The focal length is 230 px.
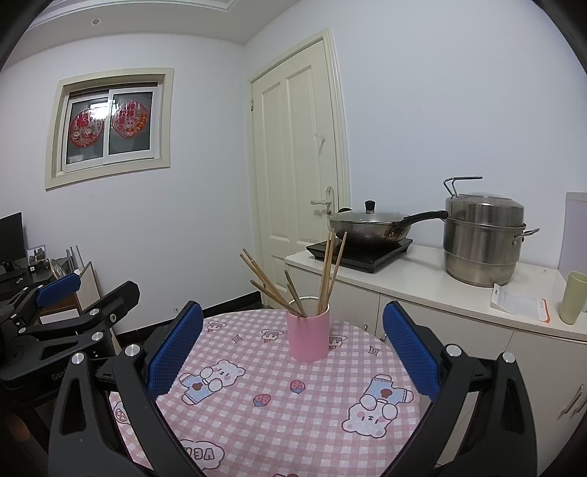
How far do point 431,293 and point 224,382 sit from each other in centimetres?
50.5

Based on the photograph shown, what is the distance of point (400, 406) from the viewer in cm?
25.1

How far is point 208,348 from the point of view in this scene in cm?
43.9

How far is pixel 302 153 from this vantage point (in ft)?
4.47

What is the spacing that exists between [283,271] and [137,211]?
1203 mm

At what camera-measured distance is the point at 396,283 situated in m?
0.56

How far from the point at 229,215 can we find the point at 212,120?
31.84 inches

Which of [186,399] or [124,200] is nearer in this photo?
[186,399]

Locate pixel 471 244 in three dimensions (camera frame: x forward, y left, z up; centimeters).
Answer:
(45.7, -47.0, -1.5)

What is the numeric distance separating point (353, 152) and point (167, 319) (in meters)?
1.77

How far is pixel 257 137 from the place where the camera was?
1686 mm

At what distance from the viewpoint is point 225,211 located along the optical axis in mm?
1777

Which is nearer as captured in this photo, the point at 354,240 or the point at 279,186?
the point at 354,240

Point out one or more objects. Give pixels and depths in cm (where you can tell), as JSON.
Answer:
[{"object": "pink cup", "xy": [307, 332], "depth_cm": 37.7}, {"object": "green cup", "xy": [572, 298]}]

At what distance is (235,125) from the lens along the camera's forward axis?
1.71m

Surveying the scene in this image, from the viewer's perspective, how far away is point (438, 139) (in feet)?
2.42

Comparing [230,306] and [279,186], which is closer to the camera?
[279,186]

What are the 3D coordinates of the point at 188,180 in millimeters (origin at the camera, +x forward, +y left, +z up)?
(1548, 789, 441)
